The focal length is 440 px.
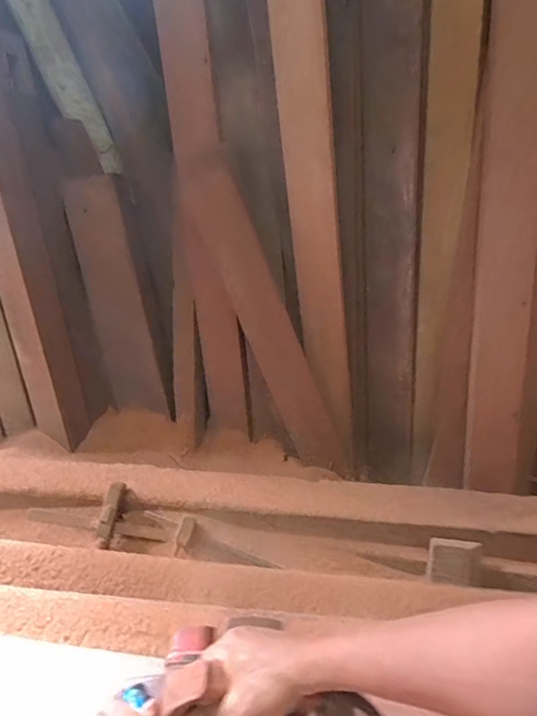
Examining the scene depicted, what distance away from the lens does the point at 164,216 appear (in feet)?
4.046

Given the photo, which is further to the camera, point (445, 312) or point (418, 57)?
point (445, 312)

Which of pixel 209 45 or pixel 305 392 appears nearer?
pixel 209 45

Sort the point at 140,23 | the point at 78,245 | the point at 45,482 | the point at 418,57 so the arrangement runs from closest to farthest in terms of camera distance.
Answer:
the point at 418,57 → the point at 140,23 → the point at 45,482 → the point at 78,245

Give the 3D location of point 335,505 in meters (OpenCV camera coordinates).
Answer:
(0.141, 0.309, 0.923)

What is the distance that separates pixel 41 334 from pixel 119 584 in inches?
25.50

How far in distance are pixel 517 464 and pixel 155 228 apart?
52.79 inches

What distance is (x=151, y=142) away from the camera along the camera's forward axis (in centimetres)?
107.0

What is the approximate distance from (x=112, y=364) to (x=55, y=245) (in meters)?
0.330

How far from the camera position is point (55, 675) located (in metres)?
0.598

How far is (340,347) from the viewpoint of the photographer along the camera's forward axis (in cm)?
106.8

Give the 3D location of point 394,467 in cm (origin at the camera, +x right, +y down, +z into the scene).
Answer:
(32.0, 27.7, 111.9)

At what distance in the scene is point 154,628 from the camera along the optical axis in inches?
25.79

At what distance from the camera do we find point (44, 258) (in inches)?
42.13

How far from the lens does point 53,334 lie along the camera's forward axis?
3.712 ft

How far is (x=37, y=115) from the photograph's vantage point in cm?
102.3

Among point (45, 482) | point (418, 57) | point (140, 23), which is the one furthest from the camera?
point (45, 482)

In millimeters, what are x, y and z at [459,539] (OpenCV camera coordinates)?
(384, 364, 883)

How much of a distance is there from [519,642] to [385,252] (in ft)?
2.514

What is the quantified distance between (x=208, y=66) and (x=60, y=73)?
0.544m

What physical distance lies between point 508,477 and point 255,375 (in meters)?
0.941

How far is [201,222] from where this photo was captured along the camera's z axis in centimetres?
96.8

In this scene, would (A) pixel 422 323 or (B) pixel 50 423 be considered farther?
(B) pixel 50 423
